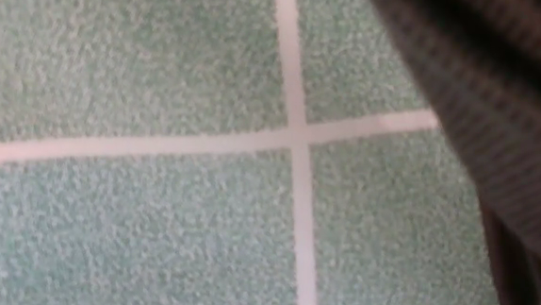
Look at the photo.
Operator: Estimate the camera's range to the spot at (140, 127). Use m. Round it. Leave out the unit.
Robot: 0.12
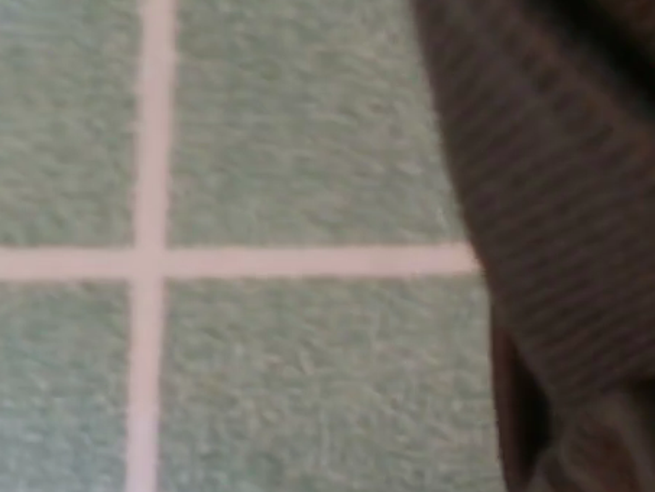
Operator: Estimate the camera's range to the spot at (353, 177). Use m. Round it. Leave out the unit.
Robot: 0.11
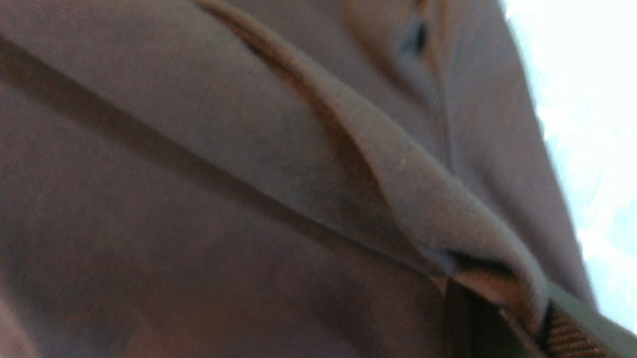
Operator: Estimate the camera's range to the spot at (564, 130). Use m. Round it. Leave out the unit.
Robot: 0.23
